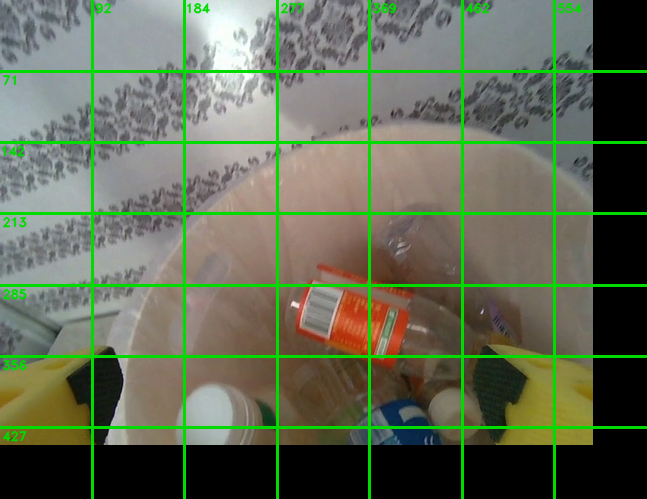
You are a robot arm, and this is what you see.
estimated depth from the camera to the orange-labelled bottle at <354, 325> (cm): 25.6
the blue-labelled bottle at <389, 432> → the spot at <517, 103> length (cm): 33.6
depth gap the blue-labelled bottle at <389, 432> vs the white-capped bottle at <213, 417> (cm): 5.2
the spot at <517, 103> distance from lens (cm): 37.0
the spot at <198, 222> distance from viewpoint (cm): 28.3
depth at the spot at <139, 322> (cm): 23.4
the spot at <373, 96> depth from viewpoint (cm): 38.0
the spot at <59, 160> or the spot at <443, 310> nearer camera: spot at <443, 310>
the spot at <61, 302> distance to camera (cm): 75.3
